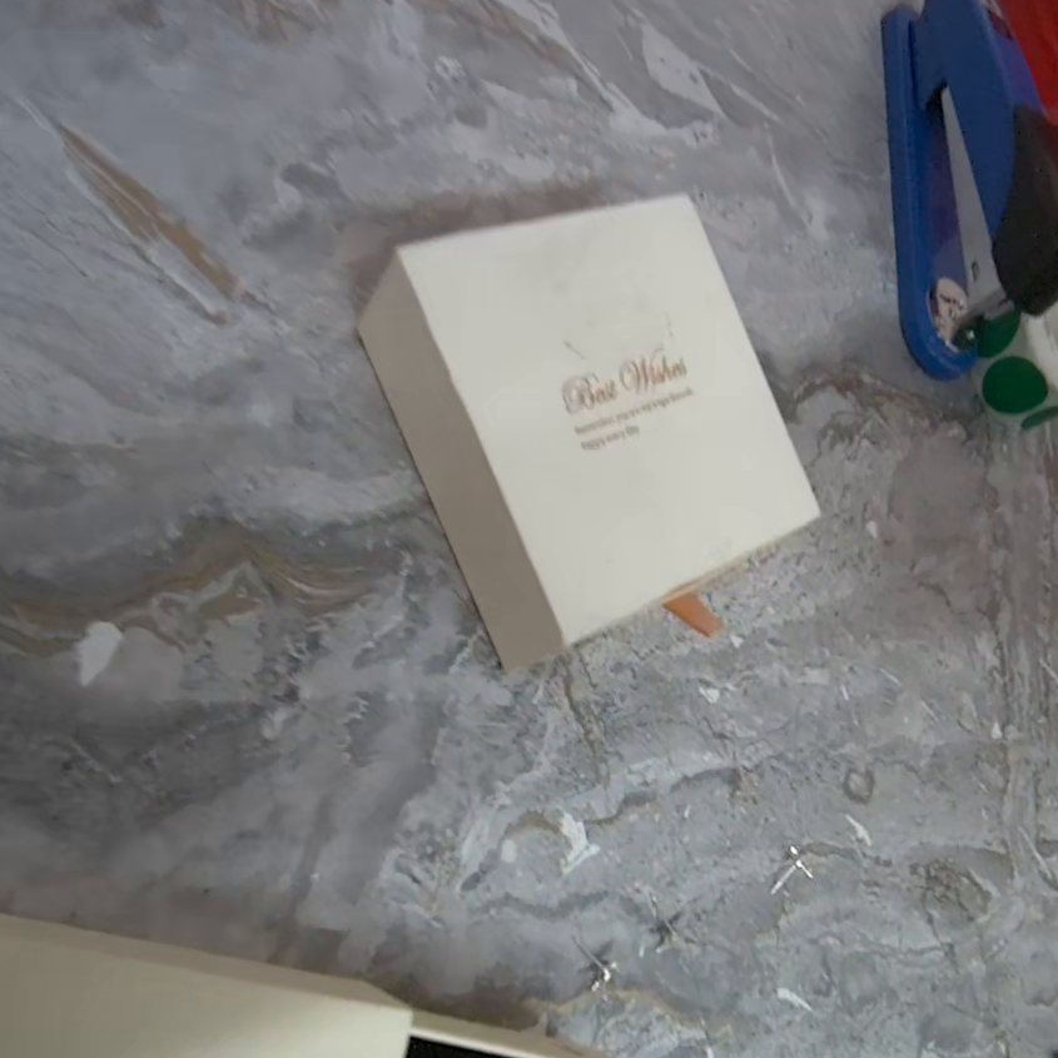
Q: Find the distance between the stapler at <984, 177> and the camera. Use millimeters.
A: 300 millimeters
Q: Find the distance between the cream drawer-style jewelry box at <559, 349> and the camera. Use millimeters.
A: 199 millimeters
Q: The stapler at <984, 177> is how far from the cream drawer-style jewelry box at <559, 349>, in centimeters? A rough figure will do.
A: 20 centimeters
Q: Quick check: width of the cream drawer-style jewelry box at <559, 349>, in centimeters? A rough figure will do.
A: 9 centimeters
